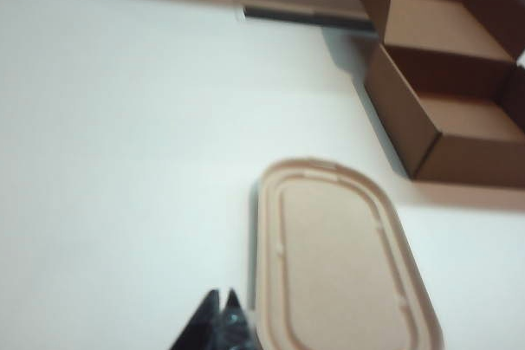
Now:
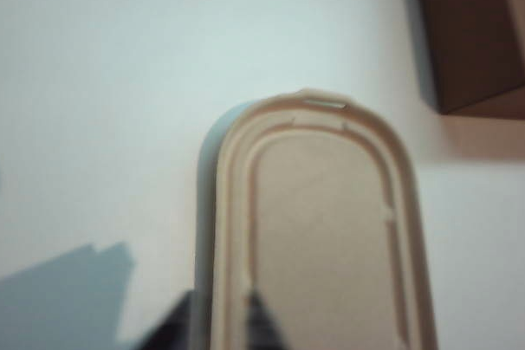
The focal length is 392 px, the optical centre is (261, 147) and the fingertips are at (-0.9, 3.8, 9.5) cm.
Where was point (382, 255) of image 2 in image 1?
[377, 246]
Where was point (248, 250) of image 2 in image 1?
[280, 234]
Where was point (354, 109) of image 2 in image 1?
[342, 168]
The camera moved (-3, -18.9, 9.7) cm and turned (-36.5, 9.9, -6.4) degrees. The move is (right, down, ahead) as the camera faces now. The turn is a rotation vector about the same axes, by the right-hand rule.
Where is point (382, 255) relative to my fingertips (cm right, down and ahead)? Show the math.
Same point in image 1: (377, 246)
Lens distortion: small
Without the rotation = (377, 246) rotated by (36.5, -9.9, 6.4) degrees = (310, -4)
Shift in y = -4 - 255 = -259 px
Pixels from centre = -4 - 147 = -151 px
Depth = (focal length * move down - pixels from centre * move ahead) / shift = (392 * (-18.9) - (-151) * 9.7) / (-259) = (-7408.8 - (-1464.7)) / (-259) = -5944.1 / (-259) = 23.0 cm
Right of the camera = (x - centre x) * depth / focal length = (382 - 261) * 23.0 / 392 = 7.1 cm
Down from the camera = (y - centre y) * depth / focal length = (255 - 147) * 23.0 / 392 = 6.3 cm
From the fingertips = (right, down, depth) - fingertips = (7.1, 6.3, 23.0) - (-0.9, 3.8, 9.5) = (8.0, 2.5, 13.5) cm
Is that point where the fingertips would close? no
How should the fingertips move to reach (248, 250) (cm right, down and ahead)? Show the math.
Same point in image 1: (280, 234)
Lens distortion: small
Without the rotation = (280, 234) rotated by (36.5, -9.9, 6.4) degrees = (213, -30)
Shift in y = -30 - 250 = -280 px
Pixels from centre = -30 - 147 = -177 px
Depth = (focal length * move down - pixels from centre * move ahead) / shift = (392 * (-18.9) - (-177) * 9.7) / (-280) = (-7408.8 - (-1716.9)) / (-280) = -5691.9 / (-280) = 20.3 cm
Right of the camera = (x - centre x) * depth / focal length = (248 - 261) * 20.3 / 392 = -0.7 cm
Down from the camera = (y - centre y) * depth / focal length = (250 - 147) * 20.3 / 392 = 5.3 cm
From the fingertips = (right, down, depth) - fingertips = (-0.7, 5.3, 20.3) - (-0.9, 3.8, 9.5) = (0.2, 1.5, 10.8) cm
Is that point where the fingertips would close? no
